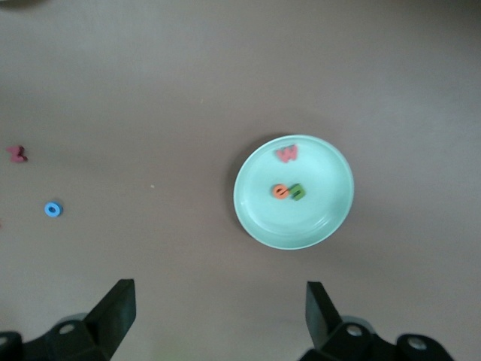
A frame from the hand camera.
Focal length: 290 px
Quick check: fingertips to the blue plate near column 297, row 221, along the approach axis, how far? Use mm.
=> ~346 mm
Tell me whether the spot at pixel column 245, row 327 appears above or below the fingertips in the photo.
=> below
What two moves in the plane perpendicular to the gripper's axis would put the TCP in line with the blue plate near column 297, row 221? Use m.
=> right by 0.112 m and down by 0.051 m
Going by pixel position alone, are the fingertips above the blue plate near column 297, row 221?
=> no
